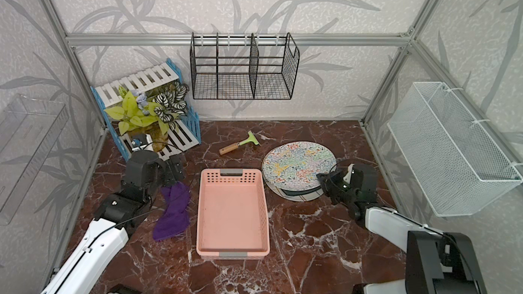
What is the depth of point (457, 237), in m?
0.47
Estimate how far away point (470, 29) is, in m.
0.76
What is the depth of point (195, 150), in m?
1.13
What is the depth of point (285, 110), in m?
1.24
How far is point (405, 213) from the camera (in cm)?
99.9
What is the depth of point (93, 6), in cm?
89.1
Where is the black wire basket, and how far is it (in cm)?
(222, 67), 107.6 cm
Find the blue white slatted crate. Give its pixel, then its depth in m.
(104, 94), 0.926 m
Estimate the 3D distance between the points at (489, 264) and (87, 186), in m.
1.24
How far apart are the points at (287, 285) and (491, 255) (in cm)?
51.9
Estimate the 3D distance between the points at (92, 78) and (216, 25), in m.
0.54
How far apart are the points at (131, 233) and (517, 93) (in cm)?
91.0
